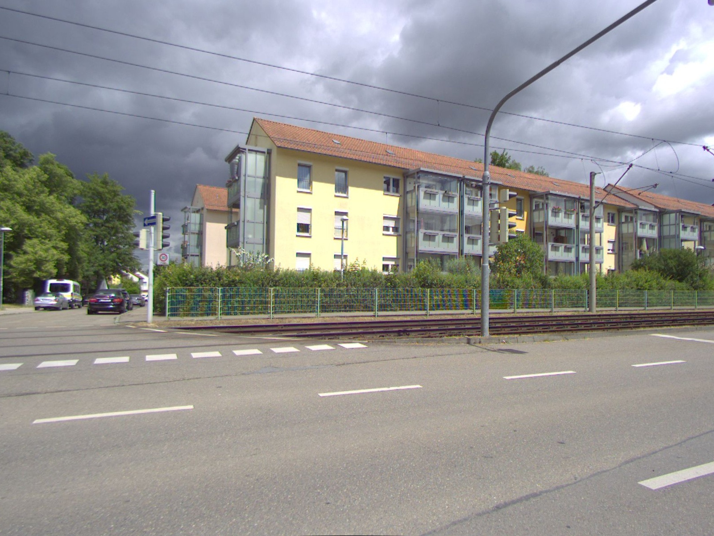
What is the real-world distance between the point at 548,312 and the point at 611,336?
9976 mm

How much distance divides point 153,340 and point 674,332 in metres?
13.9

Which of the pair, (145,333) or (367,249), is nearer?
(145,333)

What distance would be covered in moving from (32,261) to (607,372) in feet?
160

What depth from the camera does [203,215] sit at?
53688 millimetres

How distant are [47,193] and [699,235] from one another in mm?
68140

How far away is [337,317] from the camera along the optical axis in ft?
54.0

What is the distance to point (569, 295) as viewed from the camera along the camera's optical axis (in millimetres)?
25950

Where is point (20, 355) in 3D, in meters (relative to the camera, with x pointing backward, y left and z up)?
(-7.41, 5.70, -1.43)

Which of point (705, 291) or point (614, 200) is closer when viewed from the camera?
point (705, 291)

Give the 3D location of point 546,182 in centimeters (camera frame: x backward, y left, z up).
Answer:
(-4041, -1737, 749)

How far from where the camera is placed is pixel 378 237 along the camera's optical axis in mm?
29294

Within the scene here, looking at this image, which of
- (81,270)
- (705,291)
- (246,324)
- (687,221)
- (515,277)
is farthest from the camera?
(81,270)

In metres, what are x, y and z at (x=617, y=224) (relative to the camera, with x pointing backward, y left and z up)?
(-42.28, -24.97, 4.00)

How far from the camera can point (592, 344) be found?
10.1 m

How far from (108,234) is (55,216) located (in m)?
24.6

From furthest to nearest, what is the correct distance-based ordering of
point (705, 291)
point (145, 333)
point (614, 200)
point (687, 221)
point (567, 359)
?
1. point (687, 221)
2. point (614, 200)
3. point (705, 291)
4. point (145, 333)
5. point (567, 359)

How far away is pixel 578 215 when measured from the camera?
37.1 m

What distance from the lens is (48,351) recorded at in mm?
8047

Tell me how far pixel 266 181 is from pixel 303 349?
64.5 ft

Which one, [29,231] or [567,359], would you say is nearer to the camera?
[567,359]

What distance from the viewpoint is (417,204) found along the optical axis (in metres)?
28.7

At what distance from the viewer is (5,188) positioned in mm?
43557
